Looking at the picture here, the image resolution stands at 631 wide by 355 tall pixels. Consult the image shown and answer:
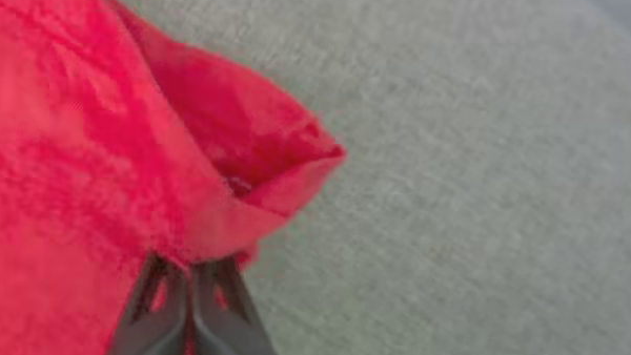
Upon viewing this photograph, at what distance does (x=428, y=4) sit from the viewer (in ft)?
0.524

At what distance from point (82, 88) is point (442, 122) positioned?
0.099 metres

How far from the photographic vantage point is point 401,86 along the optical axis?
0.155 metres

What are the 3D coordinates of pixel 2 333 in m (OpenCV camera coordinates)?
(-0.079, 0.040, 0.114)

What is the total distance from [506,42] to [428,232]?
0.059m

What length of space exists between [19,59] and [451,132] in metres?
0.119

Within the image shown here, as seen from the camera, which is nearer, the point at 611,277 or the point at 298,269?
the point at 298,269

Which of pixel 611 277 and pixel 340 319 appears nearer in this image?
pixel 340 319

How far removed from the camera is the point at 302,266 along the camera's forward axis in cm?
13.9

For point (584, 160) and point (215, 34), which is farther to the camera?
point (584, 160)

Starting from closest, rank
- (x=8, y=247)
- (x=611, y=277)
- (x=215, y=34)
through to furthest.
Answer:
(x=8, y=247) → (x=215, y=34) → (x=611, y=277)

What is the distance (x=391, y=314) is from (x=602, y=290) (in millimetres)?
65

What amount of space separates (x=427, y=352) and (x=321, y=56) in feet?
0.284

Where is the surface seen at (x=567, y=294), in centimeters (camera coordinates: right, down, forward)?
(7.0, 3.4, 16.5)

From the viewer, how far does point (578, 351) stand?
0.539 feet

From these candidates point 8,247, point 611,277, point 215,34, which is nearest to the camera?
point 8,247

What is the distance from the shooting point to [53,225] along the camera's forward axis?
0.384 ft

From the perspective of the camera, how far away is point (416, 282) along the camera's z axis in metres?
0.150

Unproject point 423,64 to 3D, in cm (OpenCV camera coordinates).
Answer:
(2.9, -3.2, 15.8)

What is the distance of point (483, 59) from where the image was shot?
165mm

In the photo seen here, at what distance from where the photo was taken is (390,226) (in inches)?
5.86

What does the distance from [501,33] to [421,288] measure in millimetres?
76

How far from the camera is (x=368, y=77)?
15.2 cm
